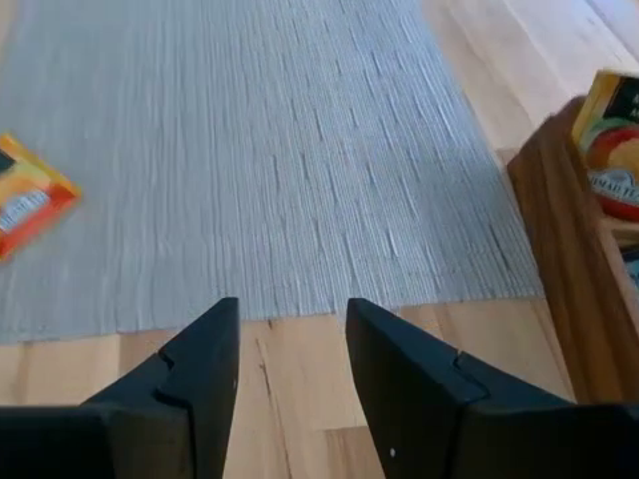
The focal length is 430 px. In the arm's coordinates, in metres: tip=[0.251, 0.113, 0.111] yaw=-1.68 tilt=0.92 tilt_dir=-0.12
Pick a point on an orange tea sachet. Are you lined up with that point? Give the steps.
Orange tea sachet: at (629, 147)
Going straight down, the gripper lands at: (281, 409)
Error right in the image ≈ 0.194 m
Error up in the image ≈ 0.128 m
Image right, in the arm's axes = (cos(yaw), sin(yaw)) = (cos(-1.68), sin(-1.68)) = (-0.109, -0.994)
Image up, in the arm's axes = (-sin(yaw), cos(yaw)) = (0.994, -0.109)
Move = error right × image right + error up × image up = 0.194 × (-0.109, -0.994) + 0.128 × (0.994, -0.109) = (0.106, -0.207) m
Target = tip + move = (0.251, 0.113) + (0.106, -0.207) = (0.357, -0.094) m
Distance to move = √(0.106² + (-0.207)²) = 0.233 m
Lined up (within 0.02 m)? 0.233 ≥ 0.02, so no
